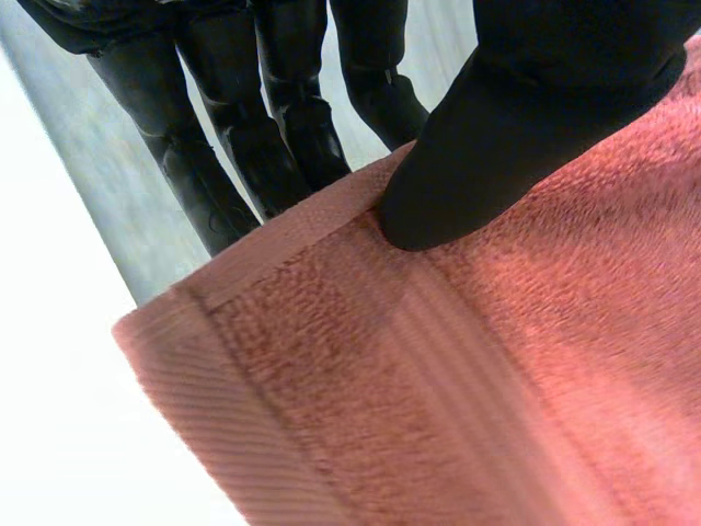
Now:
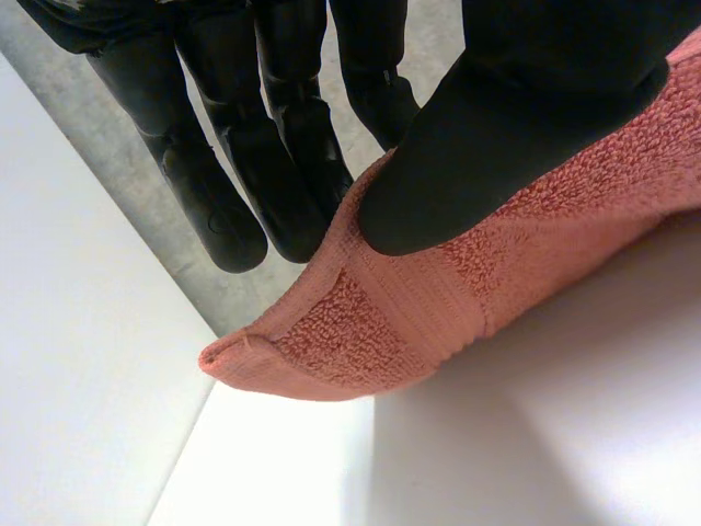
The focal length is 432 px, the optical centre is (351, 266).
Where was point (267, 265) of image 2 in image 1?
hidden
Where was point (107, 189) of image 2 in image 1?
[105, 239]
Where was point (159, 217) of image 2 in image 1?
[149, 272]
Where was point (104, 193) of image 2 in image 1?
[102, 244]
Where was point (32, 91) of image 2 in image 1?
[51, 139]
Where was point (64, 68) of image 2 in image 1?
[87, 125]
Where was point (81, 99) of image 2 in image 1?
[97, 154]
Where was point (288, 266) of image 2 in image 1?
hidden
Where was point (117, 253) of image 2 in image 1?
[106, 309]
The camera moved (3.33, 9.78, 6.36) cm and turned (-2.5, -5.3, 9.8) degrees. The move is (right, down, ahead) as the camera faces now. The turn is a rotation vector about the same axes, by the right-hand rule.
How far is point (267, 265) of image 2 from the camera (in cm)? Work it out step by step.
Match in image 1: hidden, so can't triangulate
Depth ≈ 64.1 cm
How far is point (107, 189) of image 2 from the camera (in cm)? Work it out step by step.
Match in image 1: (105, 239)
Lens distortion: small
With the camera's turn undone = (105, 239) rotated by (2.5, 5.3, -9.8) degrees = (152, 259)
Disparity in y = 259 − 189 = 70 px
Pixels from centre = 259 − 266 = -7 px
Depth = (focal length × move down − pixels from centre × move ahead) / disparity = (432 × 9.78 − (-7) × 6.36) / 70 = (4224.96 − (-44.52)) / 70 = 4269.48 / 70 = 61.0 cm
